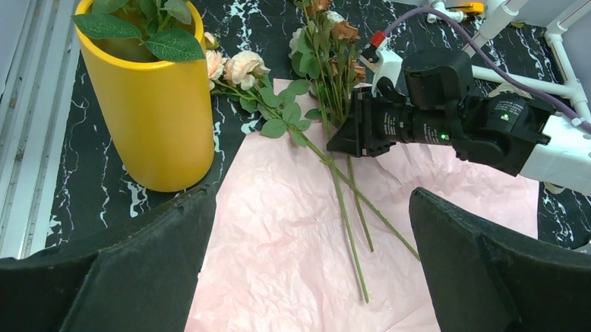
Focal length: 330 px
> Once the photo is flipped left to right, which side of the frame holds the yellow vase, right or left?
right
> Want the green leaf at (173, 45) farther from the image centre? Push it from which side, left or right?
right
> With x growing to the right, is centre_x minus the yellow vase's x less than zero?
no
